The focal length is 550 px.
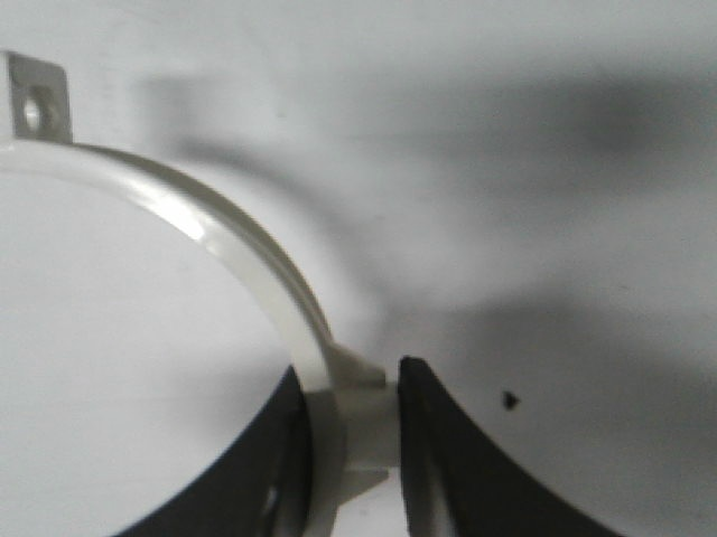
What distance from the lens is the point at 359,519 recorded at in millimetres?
160

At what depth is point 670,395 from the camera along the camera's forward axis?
148 millimetres

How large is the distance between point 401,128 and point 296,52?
0.032 meters

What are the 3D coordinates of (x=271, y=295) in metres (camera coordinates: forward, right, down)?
(0.096, -0.015, 0.007)

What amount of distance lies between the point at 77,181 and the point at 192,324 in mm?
64

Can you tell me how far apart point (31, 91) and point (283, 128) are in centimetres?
5.8

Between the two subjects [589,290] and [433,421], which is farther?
[589,290]

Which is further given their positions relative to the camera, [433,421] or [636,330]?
[636,330]

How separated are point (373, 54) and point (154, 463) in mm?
129

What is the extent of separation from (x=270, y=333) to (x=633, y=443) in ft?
0.339

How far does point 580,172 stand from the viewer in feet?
0.459

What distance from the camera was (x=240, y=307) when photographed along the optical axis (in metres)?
0.151

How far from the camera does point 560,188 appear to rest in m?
0.141

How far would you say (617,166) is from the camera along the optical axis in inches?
5.48

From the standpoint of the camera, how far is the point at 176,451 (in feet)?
0.524

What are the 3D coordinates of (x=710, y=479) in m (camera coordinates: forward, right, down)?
(0.152, 0.097, 0.061)

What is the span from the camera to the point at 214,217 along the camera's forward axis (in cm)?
9.5

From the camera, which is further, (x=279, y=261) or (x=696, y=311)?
(x=696, y=311)

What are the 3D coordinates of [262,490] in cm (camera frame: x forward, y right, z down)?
(7.0, -1.2, 3.0)

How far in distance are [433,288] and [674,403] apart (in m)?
0.072

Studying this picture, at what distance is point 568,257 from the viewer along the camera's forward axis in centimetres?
14.4
